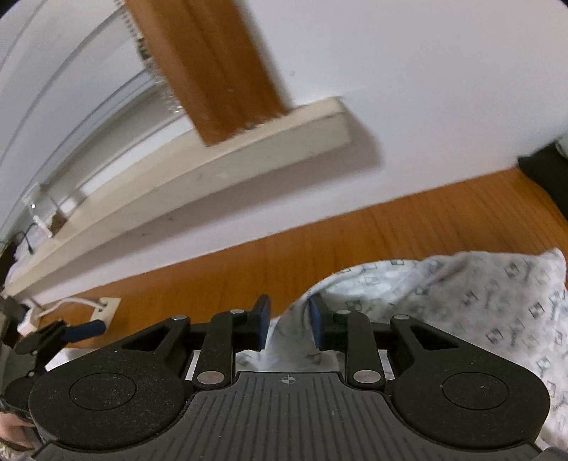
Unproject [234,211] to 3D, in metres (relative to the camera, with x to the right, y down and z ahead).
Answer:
(-0.056, -0.026, 0.261)

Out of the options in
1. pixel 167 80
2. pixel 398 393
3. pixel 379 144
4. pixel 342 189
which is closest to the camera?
pixel 398 393

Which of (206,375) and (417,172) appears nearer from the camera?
(206,375)

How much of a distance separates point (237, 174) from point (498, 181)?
248 mm

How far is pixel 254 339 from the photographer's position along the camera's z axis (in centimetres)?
9.3

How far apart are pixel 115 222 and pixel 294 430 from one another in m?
0.25

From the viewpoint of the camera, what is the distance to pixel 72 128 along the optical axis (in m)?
0.24

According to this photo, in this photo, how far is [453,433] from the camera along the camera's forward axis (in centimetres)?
3.4

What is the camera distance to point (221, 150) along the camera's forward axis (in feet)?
0.60

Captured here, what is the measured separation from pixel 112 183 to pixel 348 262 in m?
0.32

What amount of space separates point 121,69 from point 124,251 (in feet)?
0.75

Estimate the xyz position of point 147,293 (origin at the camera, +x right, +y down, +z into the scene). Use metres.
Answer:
(-0.176, 0.069, 0.292)

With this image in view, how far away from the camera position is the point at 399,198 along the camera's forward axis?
0.24 metres

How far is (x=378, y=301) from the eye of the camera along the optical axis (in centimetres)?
16.3

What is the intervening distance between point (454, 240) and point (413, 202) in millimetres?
61

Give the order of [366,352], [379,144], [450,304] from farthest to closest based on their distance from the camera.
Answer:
[379,144] → [450,304] → [366,352]

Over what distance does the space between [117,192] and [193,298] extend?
0.475ft

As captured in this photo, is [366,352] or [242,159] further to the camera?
[242,159]

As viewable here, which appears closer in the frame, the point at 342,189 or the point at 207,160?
the point at 207,160

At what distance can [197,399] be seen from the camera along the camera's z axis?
48 mm

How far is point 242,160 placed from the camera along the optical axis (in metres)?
0.18

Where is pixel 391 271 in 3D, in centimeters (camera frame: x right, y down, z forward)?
(6.8, 2.2, 17.1)

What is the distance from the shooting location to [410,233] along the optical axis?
0.21m
